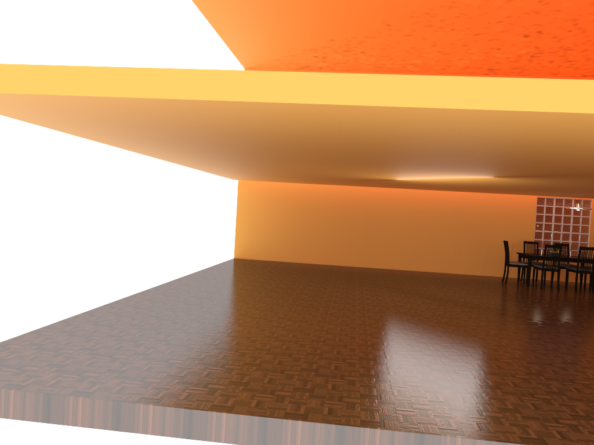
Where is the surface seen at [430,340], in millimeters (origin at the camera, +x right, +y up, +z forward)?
(1243, -1102, 4803)

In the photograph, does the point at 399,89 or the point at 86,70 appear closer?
the point at 399,89

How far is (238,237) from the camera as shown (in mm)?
11383

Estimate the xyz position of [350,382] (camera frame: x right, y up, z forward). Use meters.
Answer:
(0.36, -1.08, 3.47)

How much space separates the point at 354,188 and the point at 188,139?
22.4 ft

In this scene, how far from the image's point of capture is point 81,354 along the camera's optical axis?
3.75 meters

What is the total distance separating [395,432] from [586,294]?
24.7ft

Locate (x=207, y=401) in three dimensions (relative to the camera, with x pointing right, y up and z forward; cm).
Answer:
(-52, -104, 299)

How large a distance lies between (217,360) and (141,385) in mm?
706

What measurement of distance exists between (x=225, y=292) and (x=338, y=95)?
451 centimetres

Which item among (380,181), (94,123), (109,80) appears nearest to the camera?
(109,80)

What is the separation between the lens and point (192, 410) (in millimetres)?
2856

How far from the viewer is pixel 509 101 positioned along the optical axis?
2636 mm

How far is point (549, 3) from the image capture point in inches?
279

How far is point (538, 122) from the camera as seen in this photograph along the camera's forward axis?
2902mm

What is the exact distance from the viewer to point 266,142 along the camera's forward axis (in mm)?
4450

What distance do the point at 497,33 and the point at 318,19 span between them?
2.91 metres

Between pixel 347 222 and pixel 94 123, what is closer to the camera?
pixel 94 123

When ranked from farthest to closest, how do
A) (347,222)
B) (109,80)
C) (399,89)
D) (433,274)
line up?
(347,222) > (433,274) > (109,80) > (399,89)

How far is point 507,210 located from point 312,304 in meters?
6.21

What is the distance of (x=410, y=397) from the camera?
10.7 feet

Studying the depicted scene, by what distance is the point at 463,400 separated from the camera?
10.7 ft
